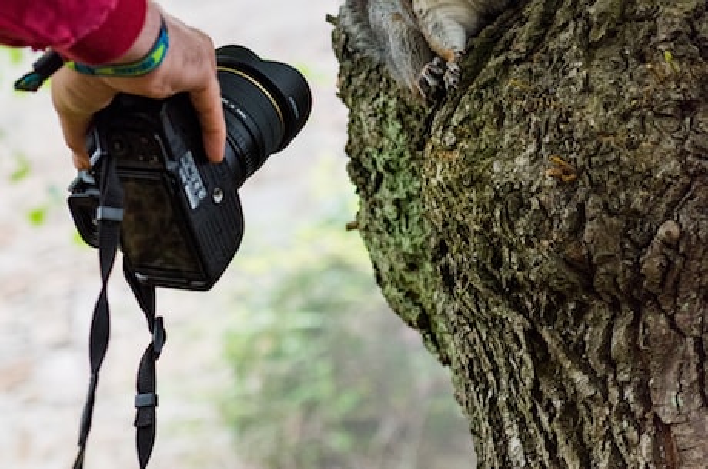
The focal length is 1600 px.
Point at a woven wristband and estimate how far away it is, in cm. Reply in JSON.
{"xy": [130, 66], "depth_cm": 102.3}
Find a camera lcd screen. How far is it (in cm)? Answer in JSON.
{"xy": [154, 229], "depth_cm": 108.1}
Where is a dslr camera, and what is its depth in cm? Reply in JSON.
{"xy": [182, 176], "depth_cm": 106.8}
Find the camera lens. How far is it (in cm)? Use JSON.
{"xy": [259, 108], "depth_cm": 124.1}
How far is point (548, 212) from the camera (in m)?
1.13
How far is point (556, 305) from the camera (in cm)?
116.6
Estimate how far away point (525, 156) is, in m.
1.16
